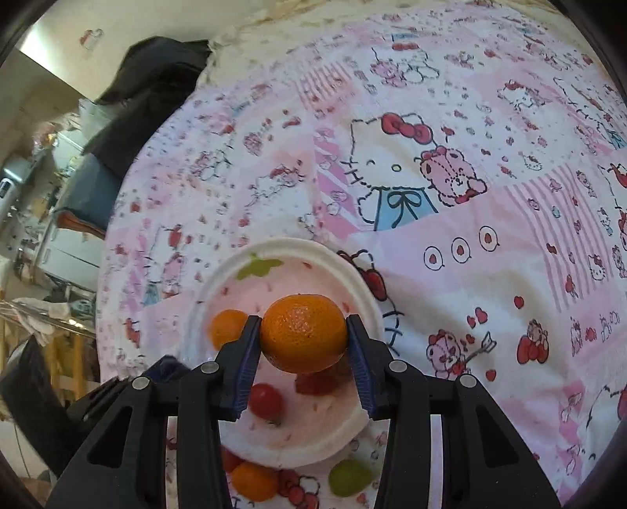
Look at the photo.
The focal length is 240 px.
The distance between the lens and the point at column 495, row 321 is four inches.
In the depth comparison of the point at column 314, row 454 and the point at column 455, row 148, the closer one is the point at column 314, row 454.
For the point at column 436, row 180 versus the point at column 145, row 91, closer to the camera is the point at column 436, row 180.
